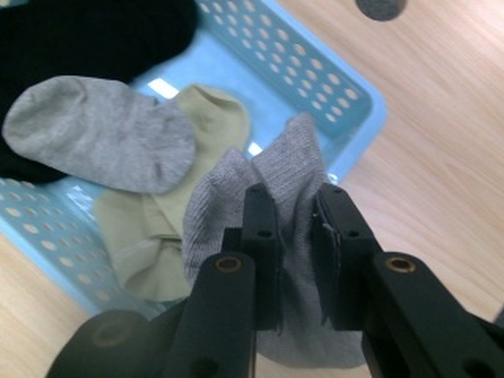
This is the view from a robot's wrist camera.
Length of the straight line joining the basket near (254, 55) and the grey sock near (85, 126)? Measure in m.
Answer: 0.147 metres.
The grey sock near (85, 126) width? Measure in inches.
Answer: 3.1 inches.
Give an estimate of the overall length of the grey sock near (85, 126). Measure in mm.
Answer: 137 millimetres.
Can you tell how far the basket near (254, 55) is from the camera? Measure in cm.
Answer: 27.9 centimetres.
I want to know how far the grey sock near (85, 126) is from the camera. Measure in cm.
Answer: 27.1 centimetres.
